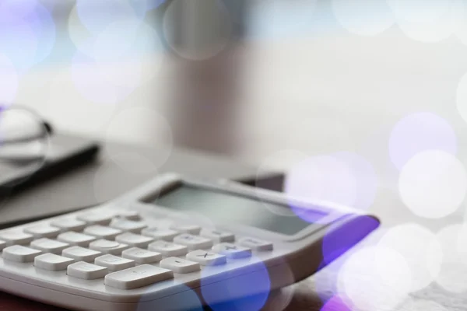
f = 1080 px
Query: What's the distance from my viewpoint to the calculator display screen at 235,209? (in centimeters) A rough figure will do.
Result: Around 42 centimeters.
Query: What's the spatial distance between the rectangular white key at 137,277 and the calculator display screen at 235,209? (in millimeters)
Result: Around 91 millimeters.
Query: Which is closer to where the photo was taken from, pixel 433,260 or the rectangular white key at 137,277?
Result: The rectangular white key at 137,277.
